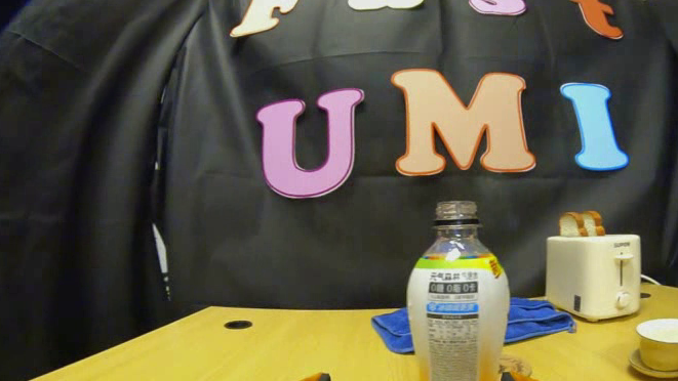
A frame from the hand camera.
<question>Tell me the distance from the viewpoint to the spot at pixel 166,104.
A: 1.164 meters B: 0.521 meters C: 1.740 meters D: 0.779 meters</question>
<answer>D</answer>
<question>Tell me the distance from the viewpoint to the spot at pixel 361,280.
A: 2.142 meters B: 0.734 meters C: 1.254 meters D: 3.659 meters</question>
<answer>B</answer>
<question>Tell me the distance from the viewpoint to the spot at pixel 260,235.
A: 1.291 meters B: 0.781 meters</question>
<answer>B</answer>
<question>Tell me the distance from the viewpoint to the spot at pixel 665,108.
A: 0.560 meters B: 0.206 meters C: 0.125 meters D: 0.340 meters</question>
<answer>A</answer>
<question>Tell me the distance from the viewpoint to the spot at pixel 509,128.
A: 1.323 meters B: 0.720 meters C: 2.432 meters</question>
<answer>B</answer>
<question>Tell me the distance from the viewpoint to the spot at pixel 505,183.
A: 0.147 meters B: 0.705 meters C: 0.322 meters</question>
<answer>B</answer>
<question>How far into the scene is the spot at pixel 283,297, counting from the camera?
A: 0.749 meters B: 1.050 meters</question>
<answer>A</answer>
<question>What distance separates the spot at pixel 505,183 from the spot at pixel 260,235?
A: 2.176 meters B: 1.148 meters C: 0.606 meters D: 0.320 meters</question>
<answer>C</answer>
